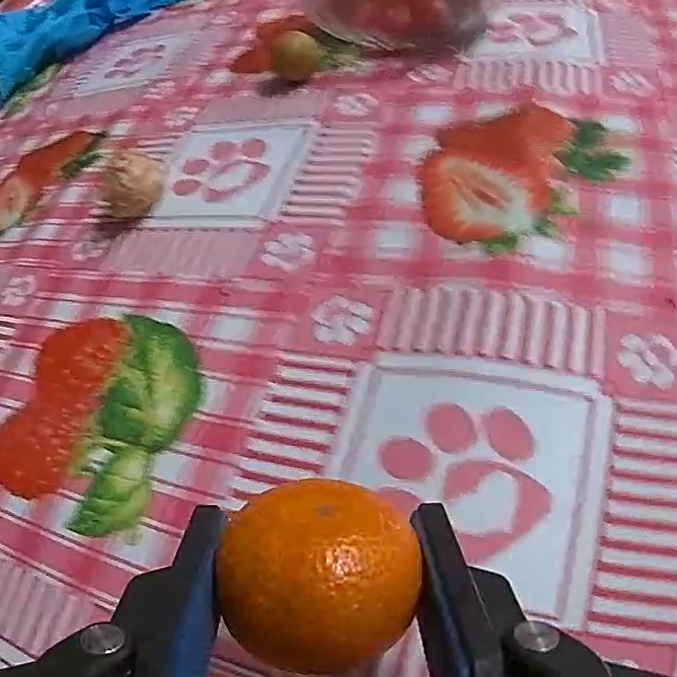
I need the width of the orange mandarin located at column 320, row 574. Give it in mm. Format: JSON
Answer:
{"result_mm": 36}
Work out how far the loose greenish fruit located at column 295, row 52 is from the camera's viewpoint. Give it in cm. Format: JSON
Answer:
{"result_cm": 26.9}
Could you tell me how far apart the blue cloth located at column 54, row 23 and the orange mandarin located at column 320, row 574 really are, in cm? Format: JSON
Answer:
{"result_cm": 47.7}
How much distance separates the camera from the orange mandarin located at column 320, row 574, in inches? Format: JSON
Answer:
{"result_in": 3.7}
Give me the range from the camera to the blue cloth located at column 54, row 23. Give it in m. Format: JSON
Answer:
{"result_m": 0.393}
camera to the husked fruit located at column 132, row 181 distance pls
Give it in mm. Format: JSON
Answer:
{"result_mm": 237}
